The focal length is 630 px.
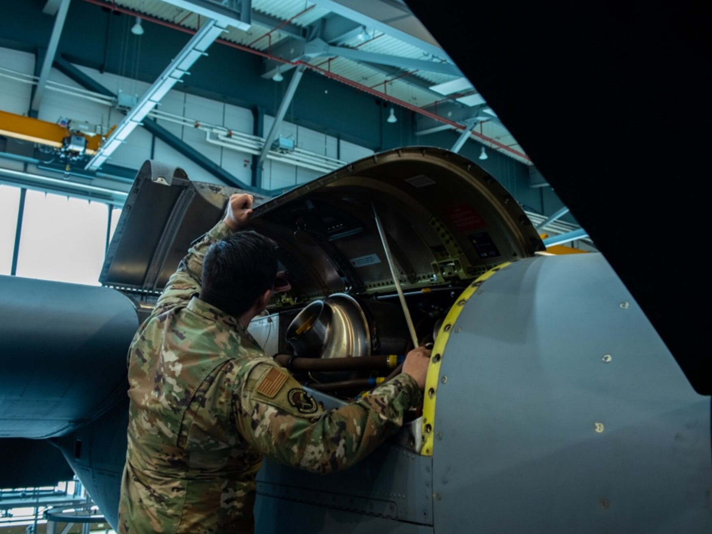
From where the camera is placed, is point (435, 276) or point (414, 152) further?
point (435, 276)

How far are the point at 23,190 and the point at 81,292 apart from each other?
9077mm

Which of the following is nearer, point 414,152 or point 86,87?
point 414,152

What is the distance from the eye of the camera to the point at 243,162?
1391cm

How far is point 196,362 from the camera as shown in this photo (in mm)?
2261

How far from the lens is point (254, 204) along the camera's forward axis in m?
3.67

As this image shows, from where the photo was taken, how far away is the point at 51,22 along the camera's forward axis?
37.6ft

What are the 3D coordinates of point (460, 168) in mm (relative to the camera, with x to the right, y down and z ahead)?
(421, -399, 2531)

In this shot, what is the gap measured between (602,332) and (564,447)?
0.33 meters

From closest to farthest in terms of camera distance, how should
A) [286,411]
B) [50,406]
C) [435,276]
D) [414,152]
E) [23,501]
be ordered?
[286,411] → [414,152] → [435,276] → [50,406] → [23,501]

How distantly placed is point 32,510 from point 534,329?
40.7ft

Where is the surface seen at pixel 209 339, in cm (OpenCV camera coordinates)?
(-54, 27, 231)

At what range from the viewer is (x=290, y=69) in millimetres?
14030

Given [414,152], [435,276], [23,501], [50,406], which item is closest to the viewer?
[414,152]

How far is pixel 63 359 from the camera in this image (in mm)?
3364

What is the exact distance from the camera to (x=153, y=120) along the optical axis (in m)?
12.6

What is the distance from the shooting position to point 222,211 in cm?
396

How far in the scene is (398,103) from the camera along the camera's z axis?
12967mm

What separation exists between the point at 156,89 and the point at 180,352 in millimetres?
8284

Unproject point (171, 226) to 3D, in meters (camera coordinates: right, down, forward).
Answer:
(-1.18, -0.26, 4.04)

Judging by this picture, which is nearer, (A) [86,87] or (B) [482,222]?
(B) [482,222]

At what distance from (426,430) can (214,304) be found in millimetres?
957

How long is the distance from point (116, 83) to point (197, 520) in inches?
455
